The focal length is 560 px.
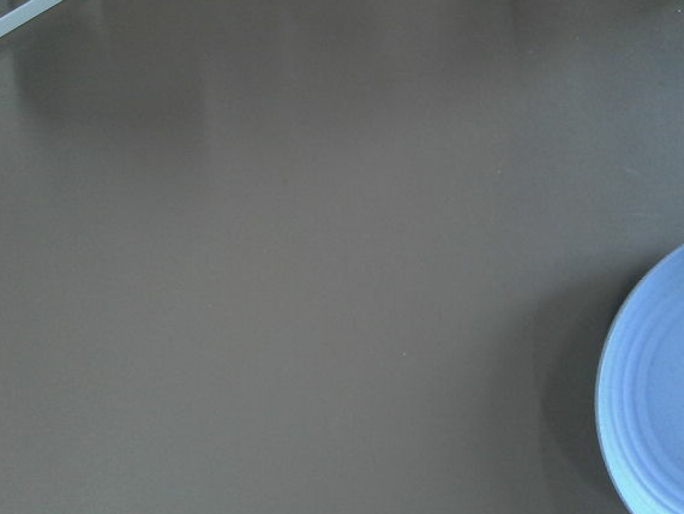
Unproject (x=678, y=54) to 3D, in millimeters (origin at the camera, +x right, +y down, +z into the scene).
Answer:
(216, -130, 360)

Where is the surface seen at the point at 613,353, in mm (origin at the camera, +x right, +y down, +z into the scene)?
(167, 59, 342)

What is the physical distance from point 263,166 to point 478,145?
0.453 feet

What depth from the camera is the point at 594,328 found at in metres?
0.360

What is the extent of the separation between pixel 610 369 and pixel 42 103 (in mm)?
395

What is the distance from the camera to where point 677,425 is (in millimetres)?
357

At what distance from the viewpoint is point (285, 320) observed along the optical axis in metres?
0.358

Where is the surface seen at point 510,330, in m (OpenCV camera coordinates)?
(0.108, 0.047, 0.359)

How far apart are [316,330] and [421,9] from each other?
0.217 metres

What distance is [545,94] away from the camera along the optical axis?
1.180ft

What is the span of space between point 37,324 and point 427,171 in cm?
26.9

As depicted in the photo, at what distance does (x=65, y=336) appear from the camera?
357 millimetres

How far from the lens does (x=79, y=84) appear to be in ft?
1.178

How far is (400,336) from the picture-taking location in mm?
358

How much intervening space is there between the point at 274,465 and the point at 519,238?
214 mm

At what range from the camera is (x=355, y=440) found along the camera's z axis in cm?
35.7

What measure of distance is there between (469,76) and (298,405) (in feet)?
0.780

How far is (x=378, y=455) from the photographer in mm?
357
